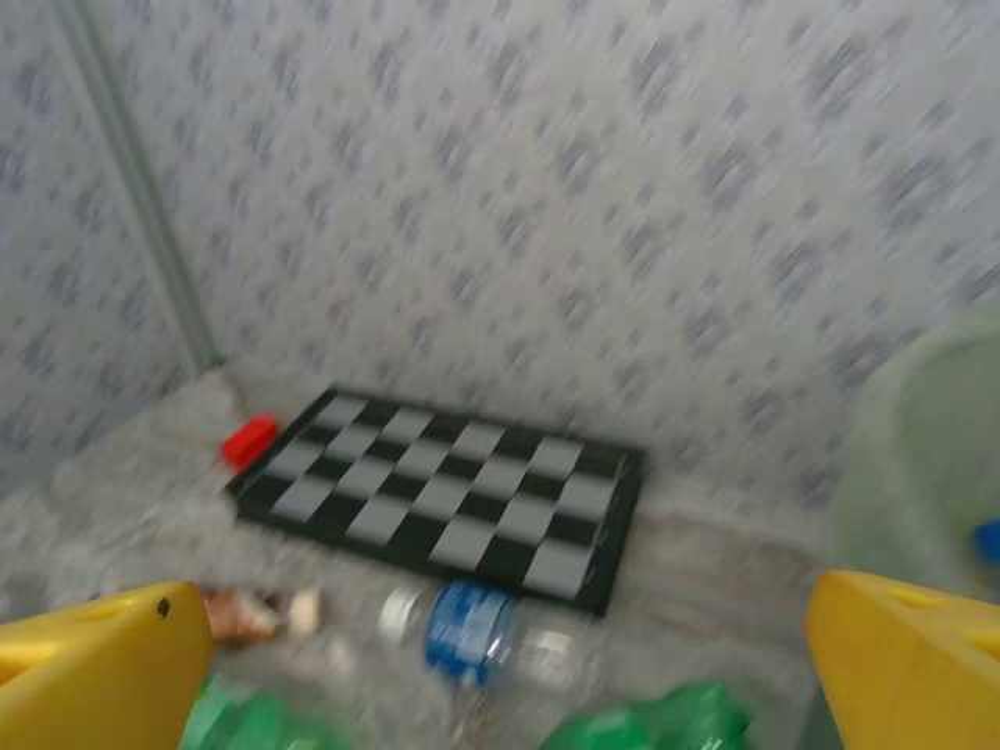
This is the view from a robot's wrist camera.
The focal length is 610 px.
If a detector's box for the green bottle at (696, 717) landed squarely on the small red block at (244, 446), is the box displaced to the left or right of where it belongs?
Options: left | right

left

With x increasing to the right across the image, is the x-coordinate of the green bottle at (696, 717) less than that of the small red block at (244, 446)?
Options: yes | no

no

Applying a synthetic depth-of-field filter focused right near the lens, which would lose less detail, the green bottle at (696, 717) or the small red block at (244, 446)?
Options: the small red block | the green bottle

the green bottle

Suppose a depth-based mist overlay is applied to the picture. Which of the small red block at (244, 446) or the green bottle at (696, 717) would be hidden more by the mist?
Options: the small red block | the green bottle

the small red block

